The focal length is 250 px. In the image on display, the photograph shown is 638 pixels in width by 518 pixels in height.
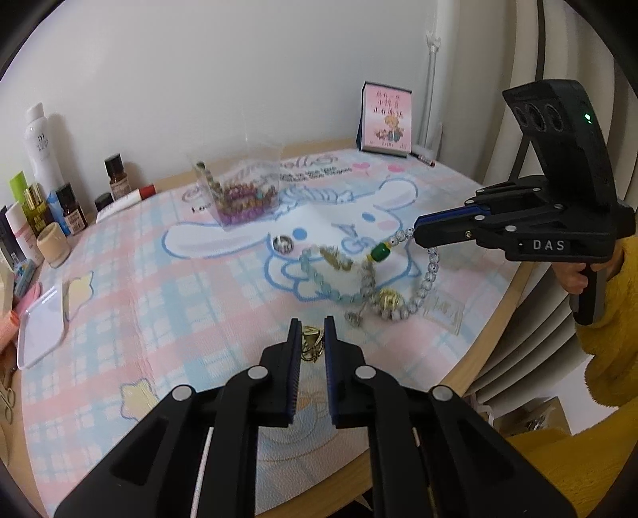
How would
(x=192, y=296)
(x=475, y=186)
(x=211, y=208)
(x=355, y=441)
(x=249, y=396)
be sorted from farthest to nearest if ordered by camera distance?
1. (x=475, y=186)
2. (x=211, y=208)
3. (x=192, y=296)
4. (x=355, y=441)
5. (x=249, y=396)

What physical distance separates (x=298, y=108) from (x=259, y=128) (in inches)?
3.94

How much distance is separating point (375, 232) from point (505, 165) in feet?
1.620

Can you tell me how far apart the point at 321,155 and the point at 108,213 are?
38.9 centimetres

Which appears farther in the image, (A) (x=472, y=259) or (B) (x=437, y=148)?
(B) (x=437, y=148)

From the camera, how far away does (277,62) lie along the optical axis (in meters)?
0.354

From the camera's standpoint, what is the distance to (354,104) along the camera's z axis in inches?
20.10

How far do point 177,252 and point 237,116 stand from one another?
323mm

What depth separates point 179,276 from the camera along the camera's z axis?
0.646 feet

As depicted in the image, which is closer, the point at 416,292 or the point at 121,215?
the point at 416,292

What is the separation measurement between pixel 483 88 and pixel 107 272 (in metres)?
0.877

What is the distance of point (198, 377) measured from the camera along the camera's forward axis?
0.135 metres

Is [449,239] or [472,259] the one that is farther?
[472,259]

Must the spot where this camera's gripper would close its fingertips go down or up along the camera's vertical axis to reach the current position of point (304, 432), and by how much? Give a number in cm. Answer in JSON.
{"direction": "down", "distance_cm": 6.0}

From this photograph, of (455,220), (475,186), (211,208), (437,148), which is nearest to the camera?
(455,220)

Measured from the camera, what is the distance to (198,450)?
53mm

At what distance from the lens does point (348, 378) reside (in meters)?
0.079

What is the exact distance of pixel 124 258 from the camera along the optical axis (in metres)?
0.209

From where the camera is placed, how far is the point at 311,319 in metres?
0.176

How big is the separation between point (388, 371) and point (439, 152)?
2.299 feet

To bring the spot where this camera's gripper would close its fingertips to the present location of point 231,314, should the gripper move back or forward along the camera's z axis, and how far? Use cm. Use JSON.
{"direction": "forward", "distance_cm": 4.4}

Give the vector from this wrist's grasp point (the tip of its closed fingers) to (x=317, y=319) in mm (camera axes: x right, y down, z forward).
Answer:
(1, 3, 46)

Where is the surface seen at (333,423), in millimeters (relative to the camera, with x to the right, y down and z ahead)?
(6, 51, 68)

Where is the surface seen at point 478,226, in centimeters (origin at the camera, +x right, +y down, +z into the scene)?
(10.2, -2.6, 12.7)

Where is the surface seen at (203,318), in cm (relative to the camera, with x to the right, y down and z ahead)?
(-8.5, 3.9, 16.9)

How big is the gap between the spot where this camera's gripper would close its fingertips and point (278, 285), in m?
0.077

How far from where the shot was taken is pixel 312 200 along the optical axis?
0.295 m
